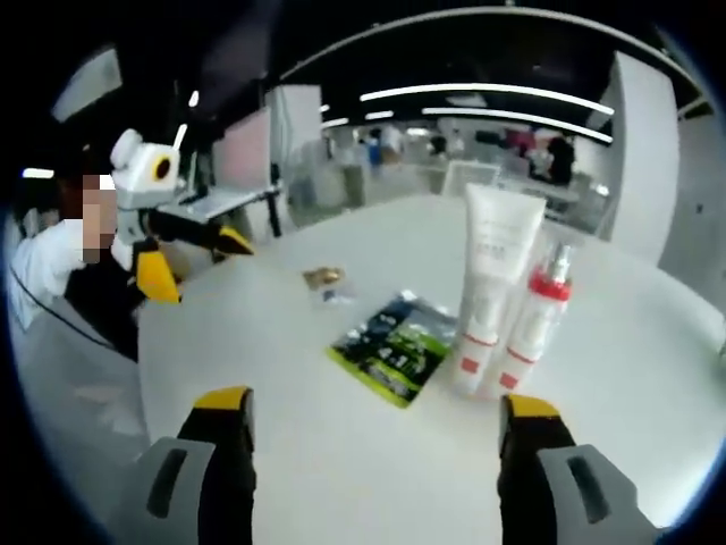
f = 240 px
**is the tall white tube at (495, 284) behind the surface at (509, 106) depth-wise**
Nope

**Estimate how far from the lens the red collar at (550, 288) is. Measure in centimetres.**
Approx. 14.9 centimetres

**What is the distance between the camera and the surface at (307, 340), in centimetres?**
Approx. 29.3 centimetres

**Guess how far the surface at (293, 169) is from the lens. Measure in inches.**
Approx. 147.6 inches

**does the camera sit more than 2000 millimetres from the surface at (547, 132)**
Yep

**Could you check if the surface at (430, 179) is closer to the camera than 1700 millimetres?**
Nope

